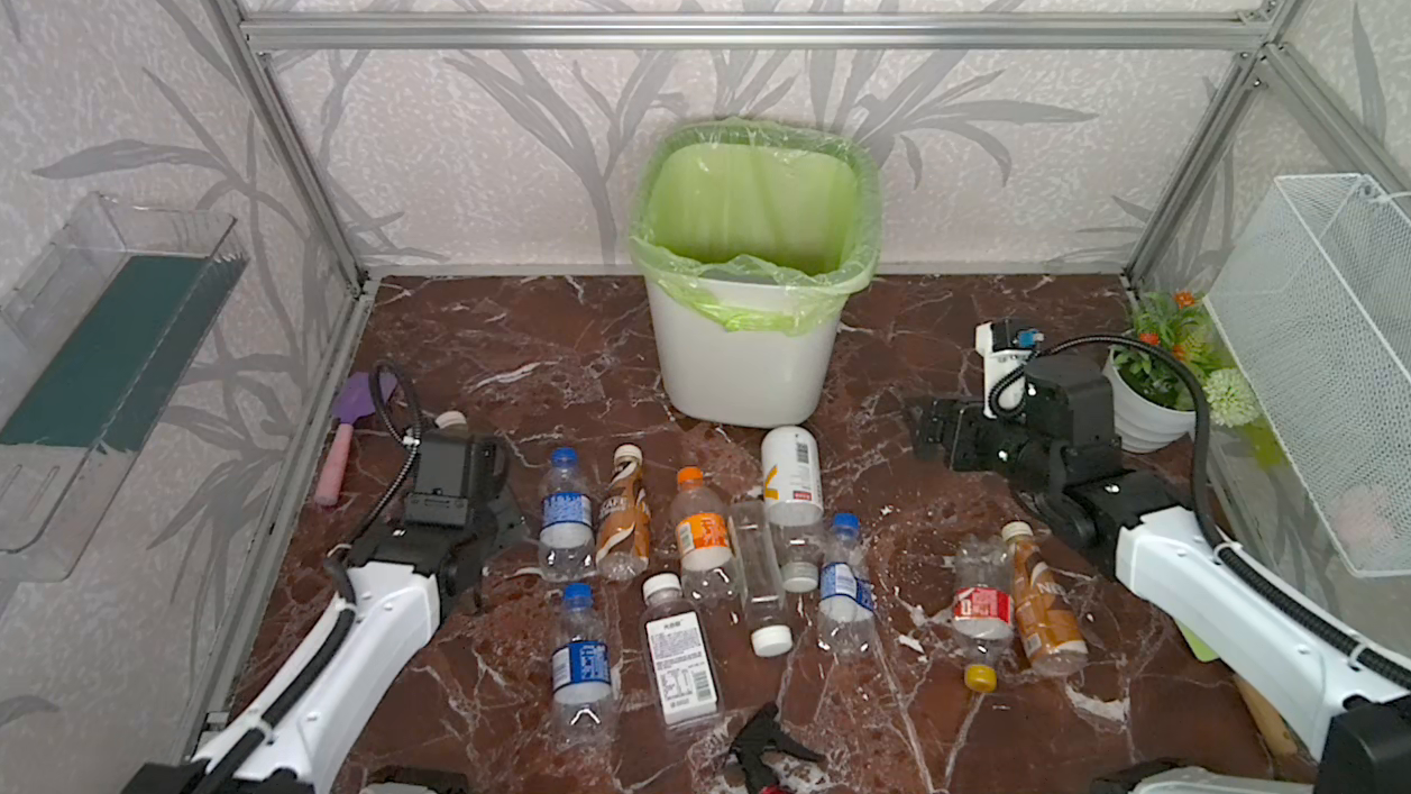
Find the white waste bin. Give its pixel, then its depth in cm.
(714, 368), 97.5 cm
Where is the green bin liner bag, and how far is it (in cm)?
(766, 227), 106.3 cm
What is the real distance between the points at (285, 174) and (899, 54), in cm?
81.4
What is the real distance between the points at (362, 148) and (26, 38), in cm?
43.6
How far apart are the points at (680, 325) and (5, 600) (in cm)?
62.5
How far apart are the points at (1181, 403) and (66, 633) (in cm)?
116.0
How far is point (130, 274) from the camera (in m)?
0.80
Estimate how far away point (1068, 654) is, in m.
0.83
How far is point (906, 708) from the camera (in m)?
0.84
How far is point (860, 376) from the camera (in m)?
1.12
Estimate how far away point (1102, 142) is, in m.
1.13
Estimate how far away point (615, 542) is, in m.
0.90
